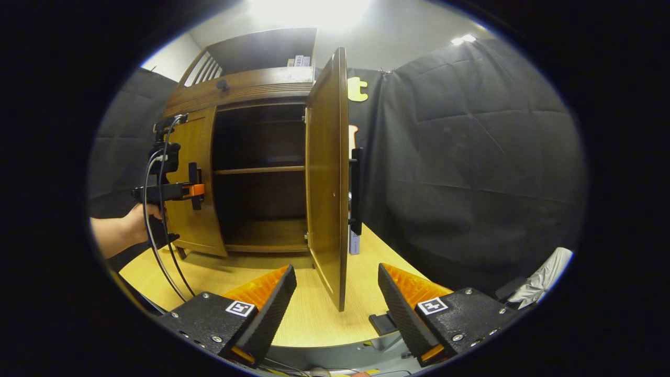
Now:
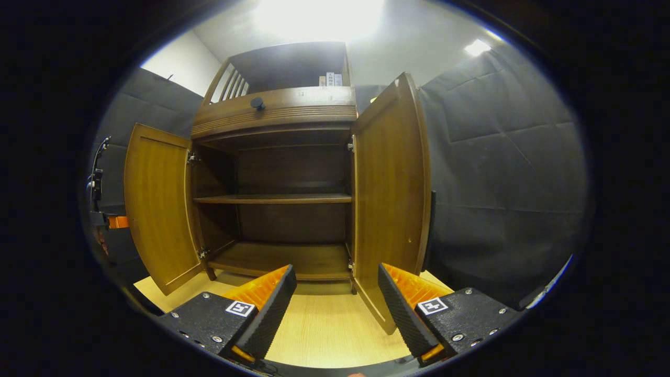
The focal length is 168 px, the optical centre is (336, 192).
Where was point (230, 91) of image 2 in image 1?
[203, 75]
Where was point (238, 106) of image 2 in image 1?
[207, 88]
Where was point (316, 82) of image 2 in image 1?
[284, 64]
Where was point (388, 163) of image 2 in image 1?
[324, 128]
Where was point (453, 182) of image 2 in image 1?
[417, 160]
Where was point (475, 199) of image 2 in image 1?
[439, 177]
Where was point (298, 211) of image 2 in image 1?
[261, 187]
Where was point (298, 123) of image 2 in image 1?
[257, 100]
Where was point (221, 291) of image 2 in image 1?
[191, 268]
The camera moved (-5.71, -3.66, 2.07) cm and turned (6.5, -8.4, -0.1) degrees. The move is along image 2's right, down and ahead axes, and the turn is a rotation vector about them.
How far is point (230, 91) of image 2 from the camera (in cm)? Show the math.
In image 1: (203, 75)
Lens distortion: too large to triangulate
Estimated depth ~ 47.8 cm
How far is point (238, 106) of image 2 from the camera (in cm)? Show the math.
In image 1: (207, 88)
Lens distortion: too large to triangulate
Estimated depth ~ 35.0 cm
